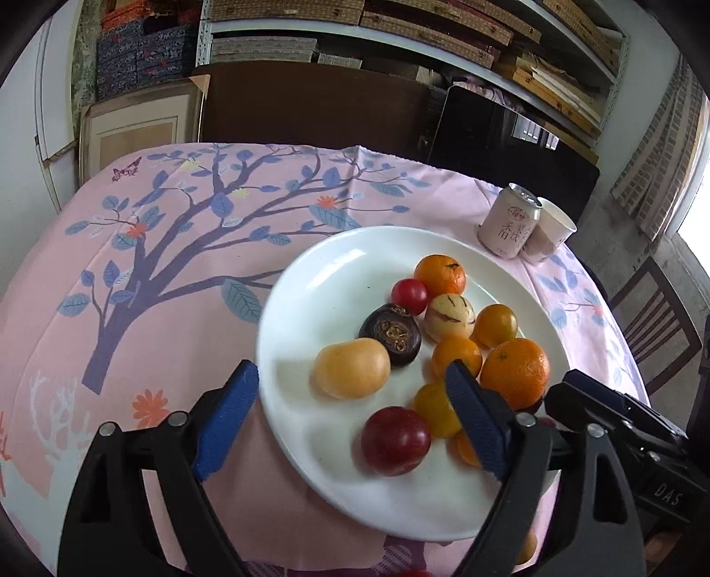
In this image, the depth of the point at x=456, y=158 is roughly 895 mm.
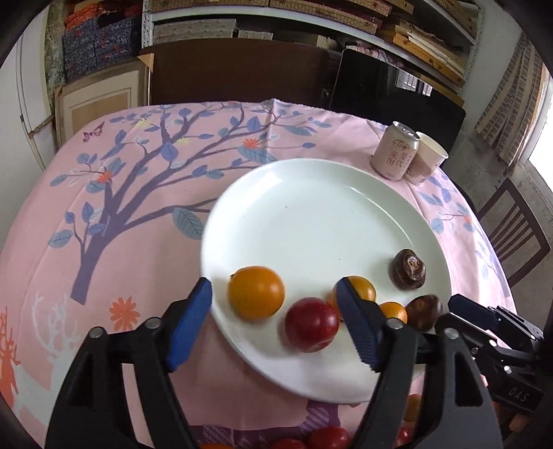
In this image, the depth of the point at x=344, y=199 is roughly 253 mm.
